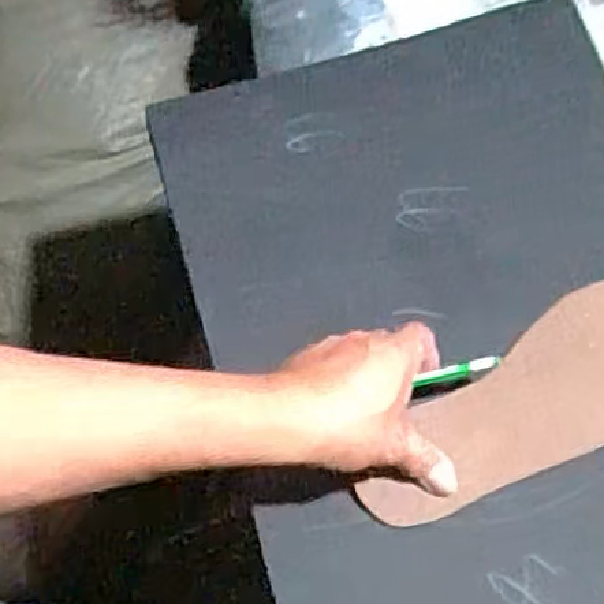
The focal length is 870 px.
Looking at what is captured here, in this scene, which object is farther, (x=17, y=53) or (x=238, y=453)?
(x=17, y=53)

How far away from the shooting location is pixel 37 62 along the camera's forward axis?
1.118 metres

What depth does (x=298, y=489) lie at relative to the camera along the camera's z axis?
534 mm

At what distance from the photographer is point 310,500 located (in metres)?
0.536

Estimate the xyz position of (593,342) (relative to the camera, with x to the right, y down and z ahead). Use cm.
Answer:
(19.3, 2.7, 56.3)

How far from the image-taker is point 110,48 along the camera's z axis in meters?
1.088

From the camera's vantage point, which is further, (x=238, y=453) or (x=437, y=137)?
(x=437, y=137)

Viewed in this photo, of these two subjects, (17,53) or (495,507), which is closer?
(495,507)

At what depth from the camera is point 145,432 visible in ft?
1.402

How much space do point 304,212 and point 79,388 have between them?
28.0cm

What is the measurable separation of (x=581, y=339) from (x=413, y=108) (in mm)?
225

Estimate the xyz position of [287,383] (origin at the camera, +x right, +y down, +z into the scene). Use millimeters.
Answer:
(-8, 45, 475)

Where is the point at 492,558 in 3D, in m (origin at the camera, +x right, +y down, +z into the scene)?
(0.115, 0.155, 0.515)

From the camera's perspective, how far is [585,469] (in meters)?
0.537

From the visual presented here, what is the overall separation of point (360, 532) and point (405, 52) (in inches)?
15.02

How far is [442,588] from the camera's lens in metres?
0.510

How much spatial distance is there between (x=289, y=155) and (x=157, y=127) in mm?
111

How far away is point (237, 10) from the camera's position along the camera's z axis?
1.107m

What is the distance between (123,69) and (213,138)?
45.5 centimetres

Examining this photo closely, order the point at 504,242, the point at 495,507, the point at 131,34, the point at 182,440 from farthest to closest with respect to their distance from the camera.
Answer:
the point at 131,34 → the point at 504,242 → the point at 495,507 → the point at 182,440

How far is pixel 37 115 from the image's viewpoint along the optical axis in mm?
1126

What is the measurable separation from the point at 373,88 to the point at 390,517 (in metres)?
0.338

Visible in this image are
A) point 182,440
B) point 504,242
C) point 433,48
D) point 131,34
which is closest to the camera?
point 182,440
